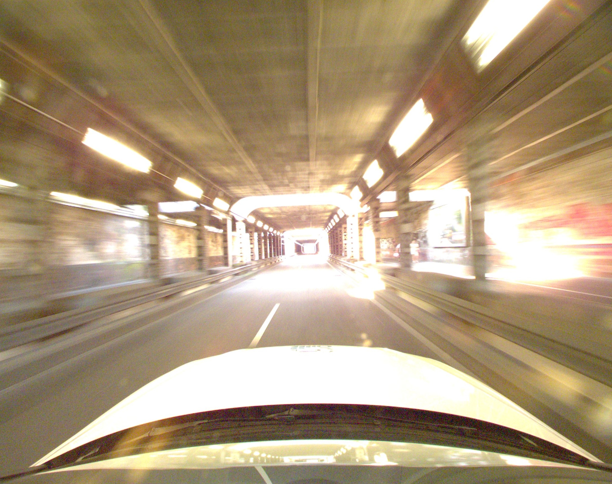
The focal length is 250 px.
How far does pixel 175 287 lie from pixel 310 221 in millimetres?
22479

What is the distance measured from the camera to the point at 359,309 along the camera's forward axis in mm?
6443

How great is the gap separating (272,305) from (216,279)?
204 inches

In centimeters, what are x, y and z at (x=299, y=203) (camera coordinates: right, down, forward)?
(-50, -267, 1810)

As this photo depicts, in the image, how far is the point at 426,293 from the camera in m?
5.27

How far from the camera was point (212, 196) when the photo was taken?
12.5 meters

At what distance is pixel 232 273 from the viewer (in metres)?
13.7

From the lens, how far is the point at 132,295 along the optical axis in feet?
20.2

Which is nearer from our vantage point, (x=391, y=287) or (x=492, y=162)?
(x=492, y=162)

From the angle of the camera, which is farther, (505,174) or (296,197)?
(296,197)

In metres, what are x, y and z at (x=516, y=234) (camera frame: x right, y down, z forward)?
(9.20, -0.30, 11.12)

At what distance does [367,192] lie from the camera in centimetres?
1188

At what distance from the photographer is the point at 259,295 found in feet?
29.5

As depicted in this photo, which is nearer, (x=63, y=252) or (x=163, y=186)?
(x=163, y=186)

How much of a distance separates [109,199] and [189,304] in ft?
29.8

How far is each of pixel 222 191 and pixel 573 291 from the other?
13295 millimetres

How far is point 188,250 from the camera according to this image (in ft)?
74.9

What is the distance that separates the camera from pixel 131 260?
15566 millimetres

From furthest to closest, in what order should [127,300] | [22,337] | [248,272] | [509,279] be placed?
[248,272] > [509,279] > [127,300] > [22,337]

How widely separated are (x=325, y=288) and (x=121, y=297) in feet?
21.8

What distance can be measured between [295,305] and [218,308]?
2254 millimetres

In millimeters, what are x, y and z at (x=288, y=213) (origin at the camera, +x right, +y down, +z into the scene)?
(-1539, -2463, 22399)

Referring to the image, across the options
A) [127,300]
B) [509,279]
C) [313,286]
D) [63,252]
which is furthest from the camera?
[63,252]
